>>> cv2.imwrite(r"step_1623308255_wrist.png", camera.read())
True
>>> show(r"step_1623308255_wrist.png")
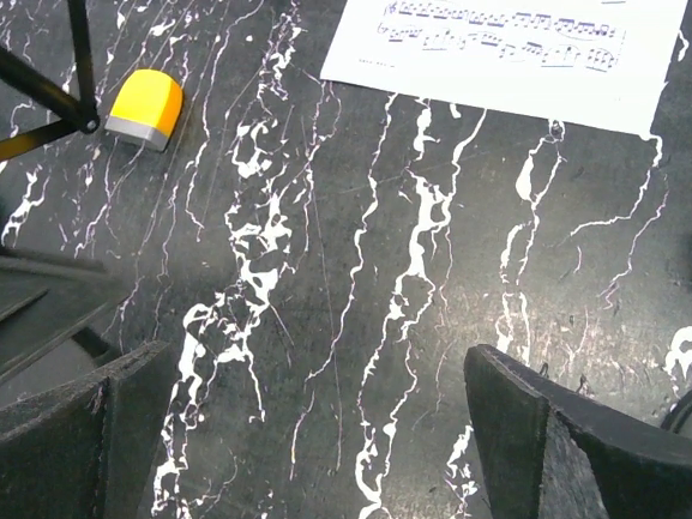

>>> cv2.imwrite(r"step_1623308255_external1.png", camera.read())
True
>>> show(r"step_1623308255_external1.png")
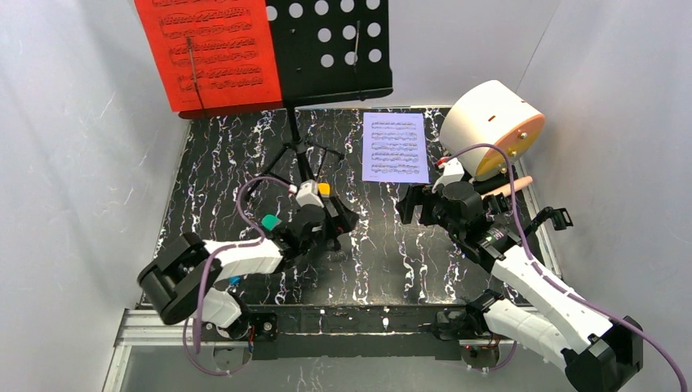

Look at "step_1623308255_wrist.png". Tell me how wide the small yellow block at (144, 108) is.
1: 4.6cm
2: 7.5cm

1: 4.6cm

